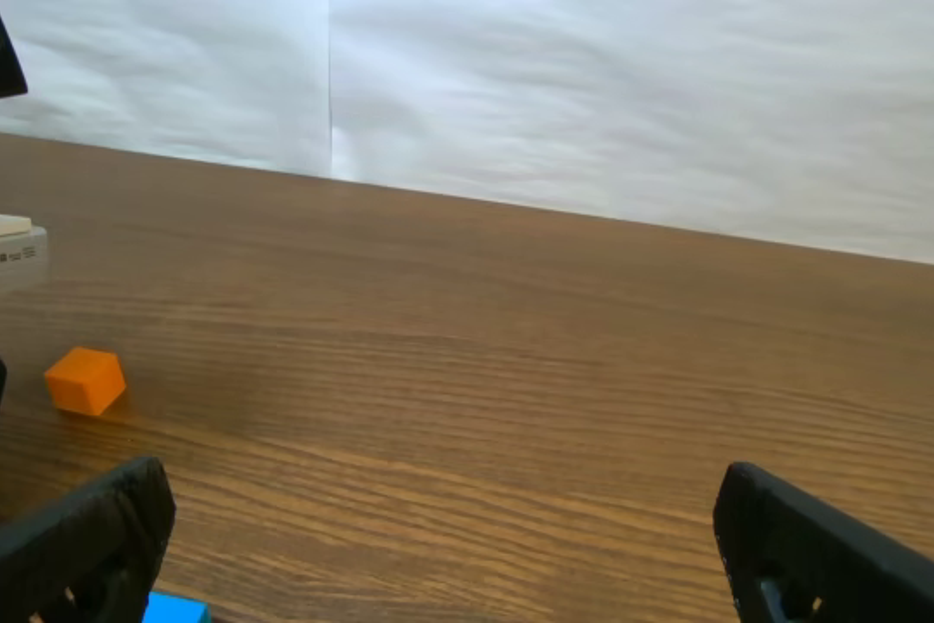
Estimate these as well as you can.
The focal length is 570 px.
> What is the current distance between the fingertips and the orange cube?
about 11.6 inches
